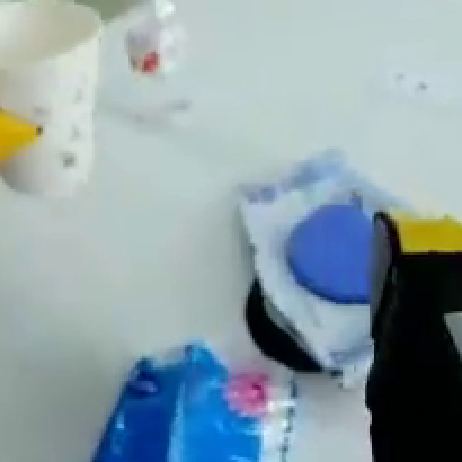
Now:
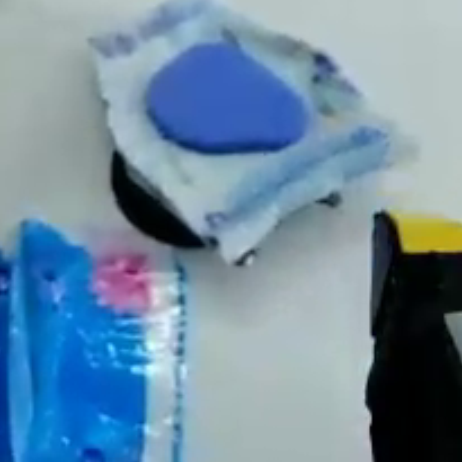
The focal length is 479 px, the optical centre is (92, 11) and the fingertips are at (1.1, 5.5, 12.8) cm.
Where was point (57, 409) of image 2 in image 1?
out of view
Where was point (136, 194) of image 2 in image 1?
[269, 327]
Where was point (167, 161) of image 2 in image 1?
[303, 304]
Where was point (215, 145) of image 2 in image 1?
[342, 296]
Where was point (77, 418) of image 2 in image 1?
out of view
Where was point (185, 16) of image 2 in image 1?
[321, 176]
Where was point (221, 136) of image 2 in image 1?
[347, 289]
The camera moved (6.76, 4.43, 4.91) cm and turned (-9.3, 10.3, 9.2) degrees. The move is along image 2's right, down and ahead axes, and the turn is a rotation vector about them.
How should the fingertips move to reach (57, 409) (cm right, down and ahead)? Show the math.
Same point in image 1: out of view, so can't triangulate
Estimated depth ≈ 14.0 cm
Right of the camera ≈ -1.4 cm
Down from the camera ≈ 15.7 cm
Offset = (right, down, depth) − fingertips = (-1.4, 15.7, 14.0) − (1.1, 5.5, 12.8) = (-2.5, 10.2, 1.2) cm
Would closing now pinch that exact spot? no
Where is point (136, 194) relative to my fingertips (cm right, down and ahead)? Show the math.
Same point in image 1: (269, 327)
Lens distortion: too large to triangulate
Estimated depth ≈ 23.4 cm
Right of the camera ≈ 2.3 cm
Down from the camera ≈ 9.5 cm
Offset = (right, down, depth) − fingertips = (2.3, 9.5, 23.4) − (1.1, 5.5, 12.8) = (1.2, 4.0, 10.6) cm
Would closing now pinch that exact spot? no
